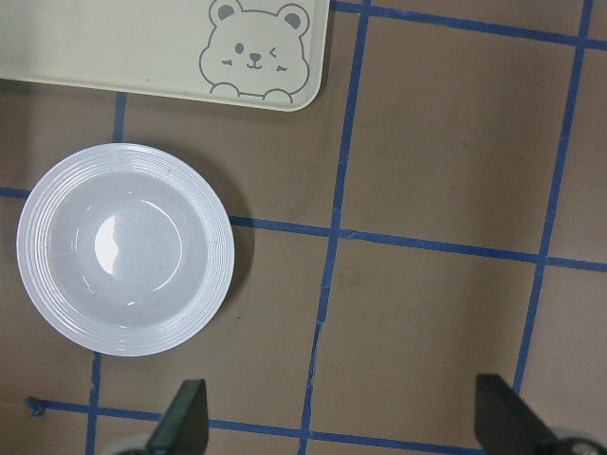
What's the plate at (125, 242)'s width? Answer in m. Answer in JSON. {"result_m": 0.221}
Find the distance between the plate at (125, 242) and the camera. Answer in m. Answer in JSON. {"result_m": 0.478}
